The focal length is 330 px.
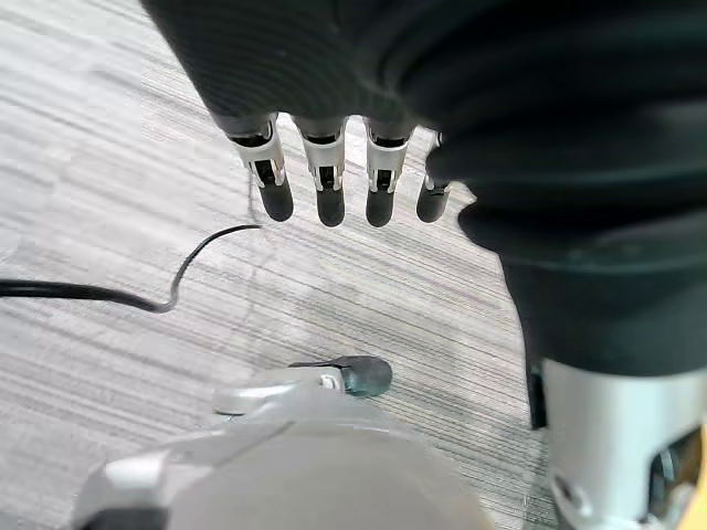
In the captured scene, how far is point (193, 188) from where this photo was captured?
56.9 centimetres

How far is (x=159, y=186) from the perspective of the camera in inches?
21.97

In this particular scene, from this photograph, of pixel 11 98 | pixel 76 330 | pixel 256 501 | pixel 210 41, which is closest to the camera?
pixel 210 41

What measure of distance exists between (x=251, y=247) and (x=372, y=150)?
0.471 m

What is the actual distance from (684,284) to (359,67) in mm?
59

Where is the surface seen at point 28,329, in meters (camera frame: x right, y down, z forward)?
(-0.483, 0.080, 0.477)

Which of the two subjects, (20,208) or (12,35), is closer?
(20,208)

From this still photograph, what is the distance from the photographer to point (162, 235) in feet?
1.783

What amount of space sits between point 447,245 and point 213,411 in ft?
1.623

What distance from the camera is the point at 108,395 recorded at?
483 mm

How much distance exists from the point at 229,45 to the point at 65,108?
2.356 ft

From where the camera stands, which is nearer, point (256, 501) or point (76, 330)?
point (256, 501)

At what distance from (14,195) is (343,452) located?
641 millimetres

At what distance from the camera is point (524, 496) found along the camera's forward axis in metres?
0.574

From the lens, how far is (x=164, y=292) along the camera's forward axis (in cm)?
52.6

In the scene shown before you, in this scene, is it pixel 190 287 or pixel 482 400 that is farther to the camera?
pixel 482 400

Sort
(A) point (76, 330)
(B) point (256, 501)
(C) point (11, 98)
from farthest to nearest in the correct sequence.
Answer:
(C) point (11, 98) > (A) point (76, 330) > (B) point (256, 501)

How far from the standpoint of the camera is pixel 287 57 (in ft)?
0.205

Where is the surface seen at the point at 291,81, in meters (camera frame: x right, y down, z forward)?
(-0.015, -0.040, 0.069)

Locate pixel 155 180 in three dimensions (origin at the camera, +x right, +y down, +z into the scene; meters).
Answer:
(-0.347, -0.157, 0.558)

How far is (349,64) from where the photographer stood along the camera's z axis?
0.203 feet

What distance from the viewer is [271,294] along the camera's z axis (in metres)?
0.561

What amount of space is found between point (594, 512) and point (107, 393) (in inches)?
23.91
